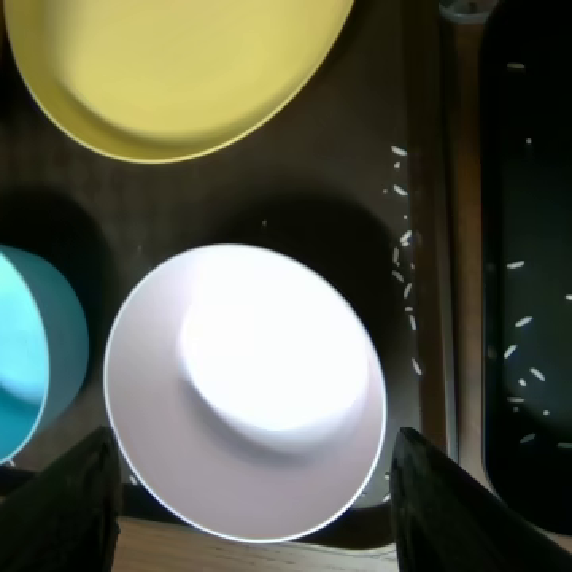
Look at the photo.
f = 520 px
the yellow plate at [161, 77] offset above or below gripper aim (wrist camera) ... up 59mm
the yellow plate side relative to gripper (left/right) ... left
the yellow plate ahead of fingertips along the gripper's axis ... 202mm
